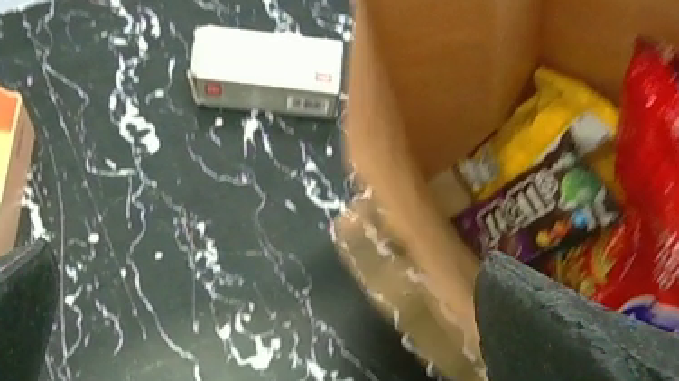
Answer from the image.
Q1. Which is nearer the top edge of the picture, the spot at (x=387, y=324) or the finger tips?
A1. The finger tips.

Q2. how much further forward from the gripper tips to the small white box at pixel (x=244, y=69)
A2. Approximately 0.335m.

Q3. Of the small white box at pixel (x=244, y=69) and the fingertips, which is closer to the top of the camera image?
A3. The small white box at pixel (x=244, y=69).

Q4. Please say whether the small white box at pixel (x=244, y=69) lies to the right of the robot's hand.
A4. Nope.

